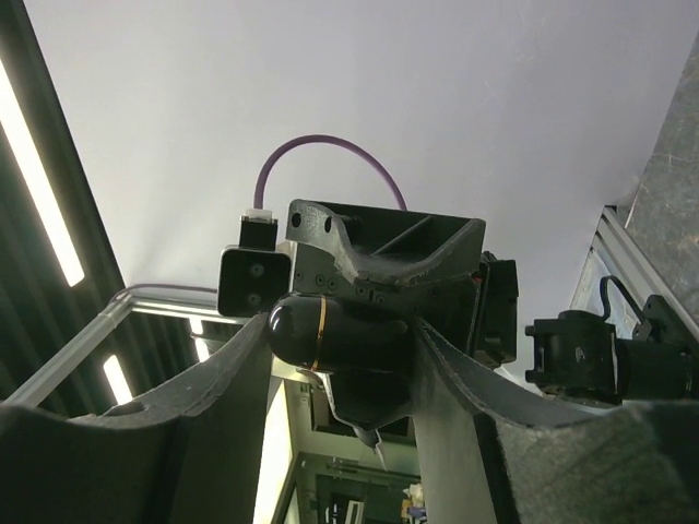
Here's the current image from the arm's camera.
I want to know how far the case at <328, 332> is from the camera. 12.2cm.
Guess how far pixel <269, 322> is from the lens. 12.6cm.
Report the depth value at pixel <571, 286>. 74.6cm.
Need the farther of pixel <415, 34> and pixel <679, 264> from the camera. Pixel <415, 34>.
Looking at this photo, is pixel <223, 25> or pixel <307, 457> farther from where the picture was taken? Pixel <307, 457>.
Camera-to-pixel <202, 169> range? 75.6cm.
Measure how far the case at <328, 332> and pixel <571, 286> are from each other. 74.2cm.
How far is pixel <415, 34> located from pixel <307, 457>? 444.7cm.
